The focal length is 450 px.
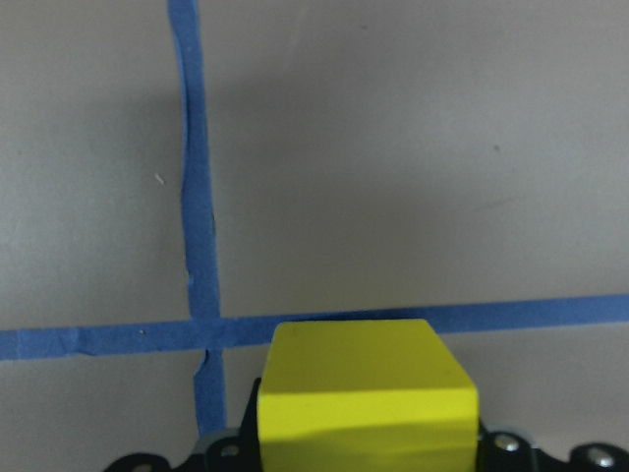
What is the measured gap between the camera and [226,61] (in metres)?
0.149

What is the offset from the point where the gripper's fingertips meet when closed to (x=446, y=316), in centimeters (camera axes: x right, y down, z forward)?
(3.4, -3.0, 0.1)

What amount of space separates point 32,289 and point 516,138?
172 mm

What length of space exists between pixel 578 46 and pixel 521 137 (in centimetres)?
3.7

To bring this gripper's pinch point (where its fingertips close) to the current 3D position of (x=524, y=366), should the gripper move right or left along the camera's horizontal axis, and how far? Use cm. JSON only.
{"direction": "right", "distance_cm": 6.2}

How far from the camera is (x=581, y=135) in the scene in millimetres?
158

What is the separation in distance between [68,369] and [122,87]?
3.80 inches

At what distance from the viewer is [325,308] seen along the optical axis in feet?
0.521

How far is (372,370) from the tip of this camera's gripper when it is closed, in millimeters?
54

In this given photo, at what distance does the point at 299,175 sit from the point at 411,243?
0.147ft

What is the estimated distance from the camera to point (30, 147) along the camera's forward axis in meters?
0.147

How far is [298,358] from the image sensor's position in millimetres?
122

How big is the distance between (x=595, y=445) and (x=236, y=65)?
14.6 cm

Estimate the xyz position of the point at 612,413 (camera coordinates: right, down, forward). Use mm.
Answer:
(108, 66, 167)

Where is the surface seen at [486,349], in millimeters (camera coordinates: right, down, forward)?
(60, 41, 163)

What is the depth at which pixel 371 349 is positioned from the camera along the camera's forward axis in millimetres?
126

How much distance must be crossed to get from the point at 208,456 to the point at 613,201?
0.153 metres

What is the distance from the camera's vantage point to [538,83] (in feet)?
0.513

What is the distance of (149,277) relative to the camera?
0.155 m

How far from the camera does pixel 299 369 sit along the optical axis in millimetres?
115

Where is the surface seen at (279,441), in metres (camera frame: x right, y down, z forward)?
(-0.009, 0.047, 0.103)
